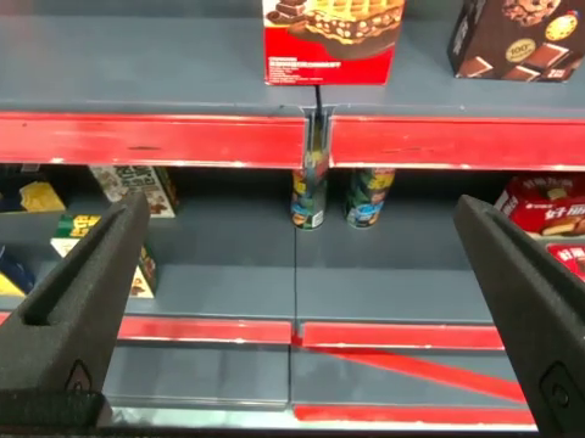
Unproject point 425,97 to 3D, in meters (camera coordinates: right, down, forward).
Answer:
(0.107, -0.095, 0.315)

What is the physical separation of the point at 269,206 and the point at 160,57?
1.367ft

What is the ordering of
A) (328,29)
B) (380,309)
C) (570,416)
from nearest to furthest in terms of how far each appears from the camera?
(570,416), (328,29), (380,309)

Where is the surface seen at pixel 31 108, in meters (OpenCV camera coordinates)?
(-0.202, -0.085, 0.297)

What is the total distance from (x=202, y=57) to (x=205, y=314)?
39.6 cm

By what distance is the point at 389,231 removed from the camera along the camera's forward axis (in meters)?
0.700

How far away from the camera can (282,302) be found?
0.617 metres

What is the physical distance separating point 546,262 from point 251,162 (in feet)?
0.827

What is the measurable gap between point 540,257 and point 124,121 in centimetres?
28.4

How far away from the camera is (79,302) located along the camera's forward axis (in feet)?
0.258

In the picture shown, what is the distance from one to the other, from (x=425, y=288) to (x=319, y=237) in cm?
19.1

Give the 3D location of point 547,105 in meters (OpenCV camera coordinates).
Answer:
(0.200, -0.089, 0.311)

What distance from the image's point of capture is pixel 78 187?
0.724m

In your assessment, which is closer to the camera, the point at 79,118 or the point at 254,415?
the point at 79,118

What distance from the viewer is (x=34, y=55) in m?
0.331

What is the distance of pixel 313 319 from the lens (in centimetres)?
60.3

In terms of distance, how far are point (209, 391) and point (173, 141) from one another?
732 millimetres

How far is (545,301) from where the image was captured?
0.278 feet

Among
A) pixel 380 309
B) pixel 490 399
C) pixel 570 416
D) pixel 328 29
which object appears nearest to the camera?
pixel 570 416

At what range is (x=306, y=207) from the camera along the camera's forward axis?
0.657 metres

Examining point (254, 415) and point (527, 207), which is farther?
point (254, 415)

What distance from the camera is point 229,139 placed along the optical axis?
30.9cm

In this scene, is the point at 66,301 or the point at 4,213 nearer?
the point at 66,301
